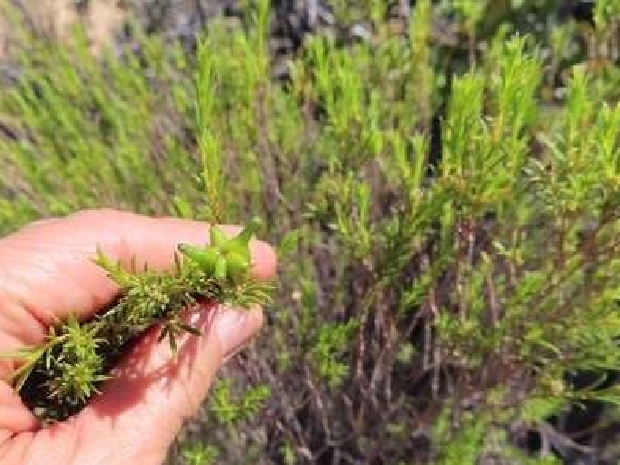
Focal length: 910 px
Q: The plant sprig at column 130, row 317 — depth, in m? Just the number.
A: 0.25
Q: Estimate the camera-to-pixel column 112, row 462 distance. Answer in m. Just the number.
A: 0.28
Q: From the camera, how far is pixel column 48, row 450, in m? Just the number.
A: 0.28
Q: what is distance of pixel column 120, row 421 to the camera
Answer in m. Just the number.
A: 0.28
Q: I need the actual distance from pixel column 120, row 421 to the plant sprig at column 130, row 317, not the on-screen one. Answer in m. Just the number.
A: 0.05
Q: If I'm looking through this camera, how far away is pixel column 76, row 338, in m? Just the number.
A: 0.25
